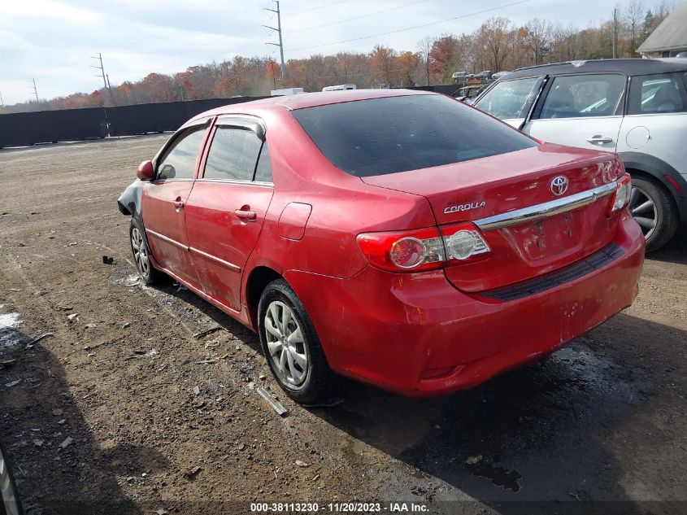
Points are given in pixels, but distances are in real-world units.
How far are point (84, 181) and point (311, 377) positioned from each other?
13114mm

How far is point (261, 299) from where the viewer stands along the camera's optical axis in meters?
3.26

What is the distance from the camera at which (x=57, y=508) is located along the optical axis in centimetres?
252

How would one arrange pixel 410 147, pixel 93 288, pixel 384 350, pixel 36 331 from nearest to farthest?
pixel 384 350
pixel 410 147
pixel 36 331
pixel 93 288

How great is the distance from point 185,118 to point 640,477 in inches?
1366

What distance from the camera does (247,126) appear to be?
359 centimetres

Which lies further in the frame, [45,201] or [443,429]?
[45,201]

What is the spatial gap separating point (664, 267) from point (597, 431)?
112 inches

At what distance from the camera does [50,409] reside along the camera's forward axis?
3.36m

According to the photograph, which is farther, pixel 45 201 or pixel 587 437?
pixel 45 201

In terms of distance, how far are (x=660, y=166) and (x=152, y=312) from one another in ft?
15.1

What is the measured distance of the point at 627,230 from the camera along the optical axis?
3.06 meters

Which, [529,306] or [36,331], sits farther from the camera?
[36,331]

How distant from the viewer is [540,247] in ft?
8.44

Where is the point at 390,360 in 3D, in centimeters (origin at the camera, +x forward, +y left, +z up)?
(246, -21, -45)

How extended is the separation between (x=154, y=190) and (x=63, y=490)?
267 centimetres

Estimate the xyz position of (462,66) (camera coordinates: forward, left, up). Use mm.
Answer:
(75188, -15899, 25591)

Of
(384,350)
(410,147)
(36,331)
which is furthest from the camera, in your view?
(36,331)

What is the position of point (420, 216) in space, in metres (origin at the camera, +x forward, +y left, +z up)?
(2.33, -0.32, 0.17)

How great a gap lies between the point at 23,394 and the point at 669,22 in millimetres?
57094

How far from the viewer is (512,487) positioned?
8.03 feet

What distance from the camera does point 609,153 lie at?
303cm

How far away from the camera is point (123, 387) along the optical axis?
141 inches
